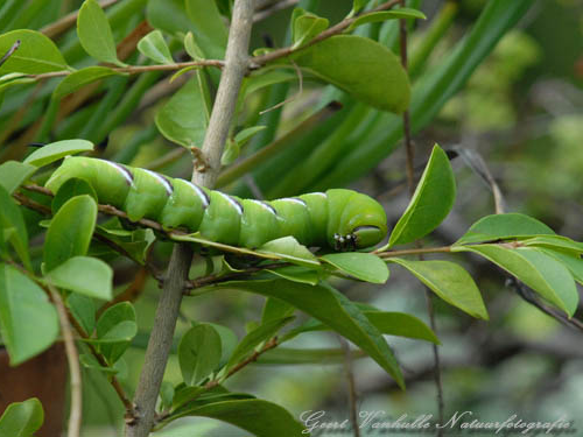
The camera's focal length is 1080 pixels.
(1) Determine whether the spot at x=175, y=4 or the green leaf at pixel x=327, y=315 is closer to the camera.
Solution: the green leaf at pixel x=327, y=315
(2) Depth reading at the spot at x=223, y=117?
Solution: 11.3 inches
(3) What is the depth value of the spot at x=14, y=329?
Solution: 7.9 inches
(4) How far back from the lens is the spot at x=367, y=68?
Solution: 11.9 inches
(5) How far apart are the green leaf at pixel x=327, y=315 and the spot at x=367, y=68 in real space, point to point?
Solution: 3.2 inches
